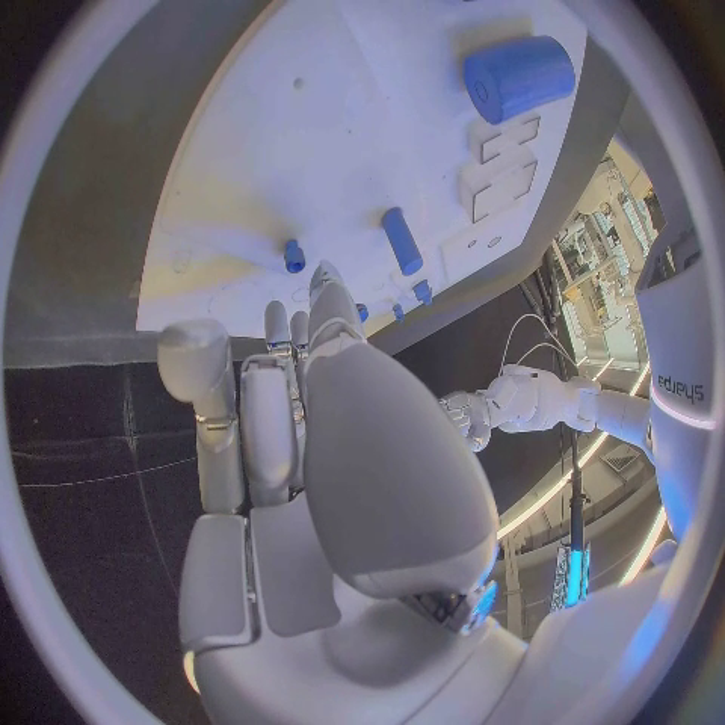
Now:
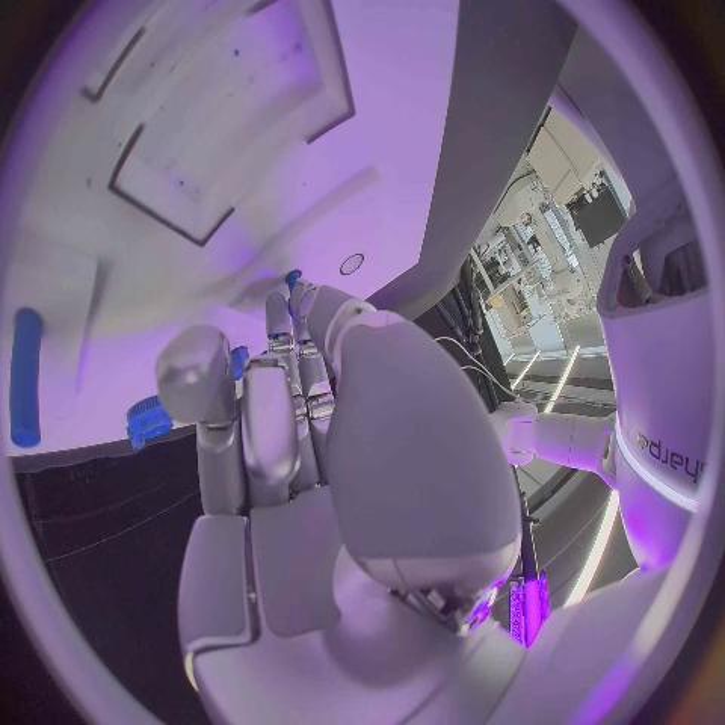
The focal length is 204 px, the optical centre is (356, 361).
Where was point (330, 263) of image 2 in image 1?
[485, 240]
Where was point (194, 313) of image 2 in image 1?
[426, 250]
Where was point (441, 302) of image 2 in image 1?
[524, 283]
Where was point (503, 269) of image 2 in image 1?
[582, 260]
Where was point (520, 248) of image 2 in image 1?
[600, 239]
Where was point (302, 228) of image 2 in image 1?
[486, 221]
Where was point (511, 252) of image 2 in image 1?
[591, 243]
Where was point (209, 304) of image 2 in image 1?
[435, 247]
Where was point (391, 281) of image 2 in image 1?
[502, 256]
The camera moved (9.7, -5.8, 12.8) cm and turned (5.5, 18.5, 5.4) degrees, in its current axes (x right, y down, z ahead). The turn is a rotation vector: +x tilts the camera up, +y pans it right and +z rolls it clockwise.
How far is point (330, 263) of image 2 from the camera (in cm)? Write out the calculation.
Match in image 1: (485, 240)
Lens distortion: too large to triangulate
Estimated depth ≈ 14.2 cm
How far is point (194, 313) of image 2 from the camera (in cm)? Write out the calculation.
Match in image 1: (426, 250)
Lens distortion: too large to triangulate
Estimated depth ≈ 9.9 cm
